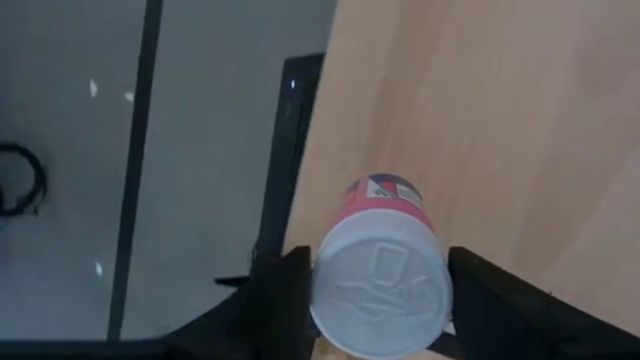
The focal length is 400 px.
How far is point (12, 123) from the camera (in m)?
1.516
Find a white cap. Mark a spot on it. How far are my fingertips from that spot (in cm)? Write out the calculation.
Where the fingertips would meet: at (385, 269), depth ≈ 11.0 cm
White cap: at (383, 282), depth ≈ 9.7 cm
Forward = object depth − fingertip depth = 9.7 − 11.0 = -1.3 cm
Right of the fingertips ≈ -0.2 cm
Down from the fingertips ≈ 0.1 cm
Distance = √(forward² + right² + down²) = √((-1.3)² + (-0.2)² + 0.1²) = 1.3 cm
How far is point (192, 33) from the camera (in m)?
1.259
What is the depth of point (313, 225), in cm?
21.5
